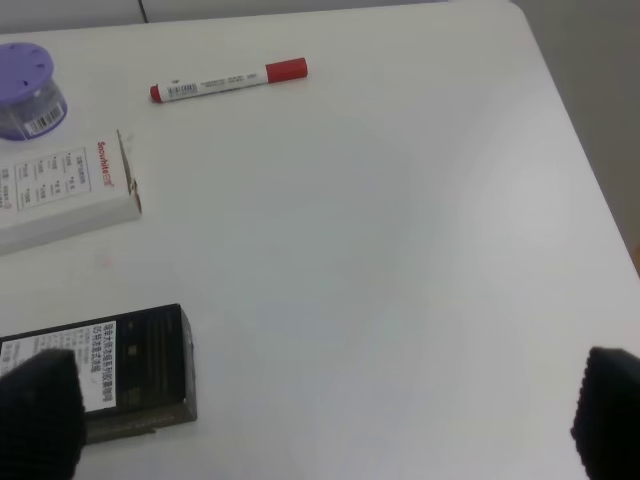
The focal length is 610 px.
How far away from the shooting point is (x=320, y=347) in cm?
40.3

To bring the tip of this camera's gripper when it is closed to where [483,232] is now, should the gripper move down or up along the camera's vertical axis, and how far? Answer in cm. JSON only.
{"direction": "up", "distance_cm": 3.6}

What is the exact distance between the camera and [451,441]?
1.191 feet

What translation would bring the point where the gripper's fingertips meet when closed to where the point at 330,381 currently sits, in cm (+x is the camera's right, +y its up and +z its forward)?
(0.3, -6.0, 26.9)

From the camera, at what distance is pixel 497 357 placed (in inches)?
15.52

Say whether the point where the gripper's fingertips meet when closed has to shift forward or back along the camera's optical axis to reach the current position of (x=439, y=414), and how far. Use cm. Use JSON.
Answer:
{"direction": "forward", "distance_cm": 25.3}

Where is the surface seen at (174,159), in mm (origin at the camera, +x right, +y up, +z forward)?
(-124, 68, 514)

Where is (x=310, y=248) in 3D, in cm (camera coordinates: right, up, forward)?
(-0.9, -0.6, 45.3)

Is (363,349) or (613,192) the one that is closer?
(363,349)

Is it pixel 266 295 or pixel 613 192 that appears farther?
pixel 613 192

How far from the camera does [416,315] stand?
41.5 cm

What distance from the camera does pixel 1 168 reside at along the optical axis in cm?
47.9

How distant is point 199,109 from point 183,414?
291 mm

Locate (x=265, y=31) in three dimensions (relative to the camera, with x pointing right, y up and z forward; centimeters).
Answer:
(-5.7, 21.1, 61.7)

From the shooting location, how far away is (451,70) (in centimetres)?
57.3

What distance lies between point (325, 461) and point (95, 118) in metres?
0.365

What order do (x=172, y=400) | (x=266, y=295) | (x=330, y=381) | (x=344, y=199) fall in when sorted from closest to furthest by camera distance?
(x=172, y=400)
(x=330, y=381)
(x=266, y=295)
(x=344, y=199)

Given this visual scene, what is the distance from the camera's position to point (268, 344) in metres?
0.406

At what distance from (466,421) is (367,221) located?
0.166m

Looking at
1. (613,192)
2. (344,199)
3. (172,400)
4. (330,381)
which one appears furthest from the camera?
(613,192)

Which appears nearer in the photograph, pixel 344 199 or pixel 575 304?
pixel 575 304

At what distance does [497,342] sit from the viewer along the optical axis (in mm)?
401

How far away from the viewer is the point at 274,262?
446 mm

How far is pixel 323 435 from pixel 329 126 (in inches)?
10.72

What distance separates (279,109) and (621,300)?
31.7 cm

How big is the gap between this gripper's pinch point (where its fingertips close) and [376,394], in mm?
272

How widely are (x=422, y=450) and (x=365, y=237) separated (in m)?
0.161
